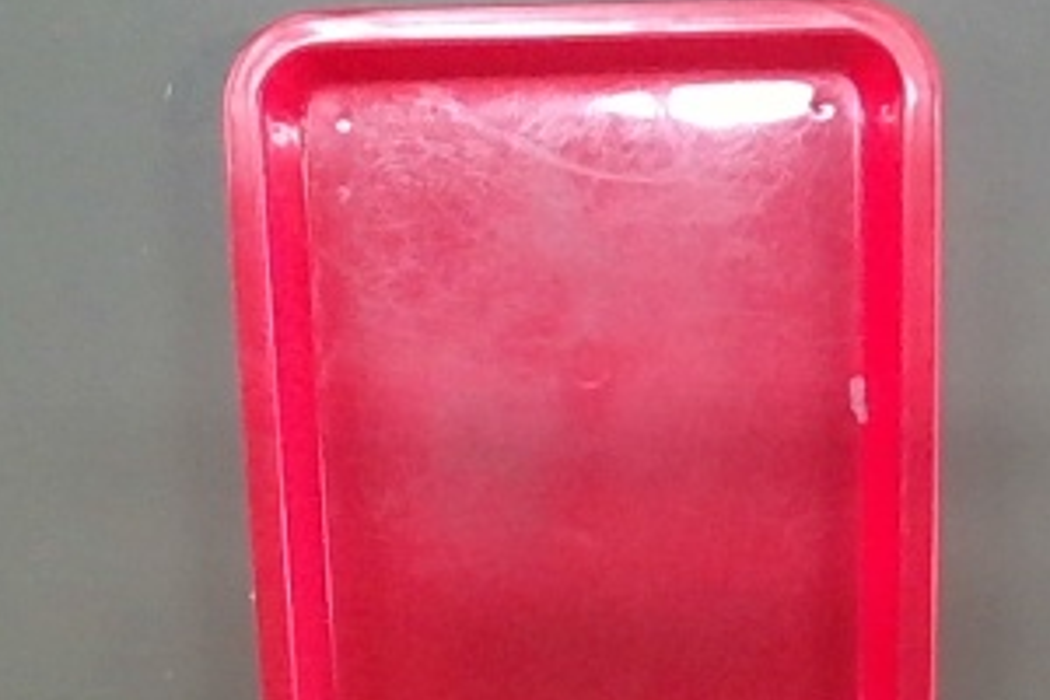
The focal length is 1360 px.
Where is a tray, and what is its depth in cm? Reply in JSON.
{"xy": [593, 264], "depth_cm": 53.4}
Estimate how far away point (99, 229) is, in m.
0.535
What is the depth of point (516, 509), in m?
0.549
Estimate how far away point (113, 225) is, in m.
0.535
